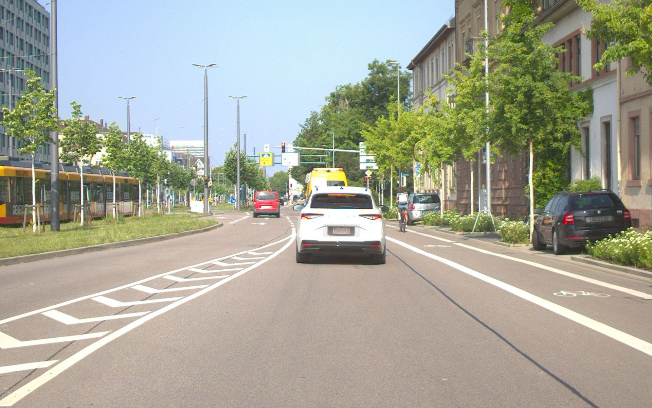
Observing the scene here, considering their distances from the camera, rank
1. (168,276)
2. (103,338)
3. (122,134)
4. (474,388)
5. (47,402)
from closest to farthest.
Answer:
1. (47,402)
2. (474,388)
3. (103,338)
4. (168,276)
5. (122,134)

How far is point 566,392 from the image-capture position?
9.15 meters

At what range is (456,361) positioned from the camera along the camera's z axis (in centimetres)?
1105

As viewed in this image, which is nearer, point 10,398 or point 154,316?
point 10,398

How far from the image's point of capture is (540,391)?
9.21 meters

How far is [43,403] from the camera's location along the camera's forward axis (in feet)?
28.2

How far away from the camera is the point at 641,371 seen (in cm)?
1039

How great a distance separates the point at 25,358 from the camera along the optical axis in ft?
35.4

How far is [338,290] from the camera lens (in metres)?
19.2

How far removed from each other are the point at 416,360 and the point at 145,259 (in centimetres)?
1772

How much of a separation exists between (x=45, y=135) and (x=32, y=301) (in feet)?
89.3

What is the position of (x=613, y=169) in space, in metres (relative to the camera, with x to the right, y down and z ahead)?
(9.96, -1.04, 40.05)

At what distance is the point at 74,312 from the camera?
49.4 feet

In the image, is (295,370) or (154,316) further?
(154,316)

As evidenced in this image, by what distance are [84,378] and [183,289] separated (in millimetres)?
9336

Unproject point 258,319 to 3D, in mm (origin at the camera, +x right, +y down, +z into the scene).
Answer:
(-822, 1491, 14583)

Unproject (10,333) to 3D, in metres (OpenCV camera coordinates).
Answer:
(-3.44, 1.45, 12.79)

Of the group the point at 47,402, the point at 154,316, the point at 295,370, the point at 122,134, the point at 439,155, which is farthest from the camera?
the point at 122,134

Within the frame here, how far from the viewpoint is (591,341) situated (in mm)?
12576

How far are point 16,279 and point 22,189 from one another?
36.4 metres

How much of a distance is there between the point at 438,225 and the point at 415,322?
3975cm

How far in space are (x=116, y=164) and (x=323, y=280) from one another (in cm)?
4337

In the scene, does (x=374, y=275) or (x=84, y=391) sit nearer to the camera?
(x=84, y=391)
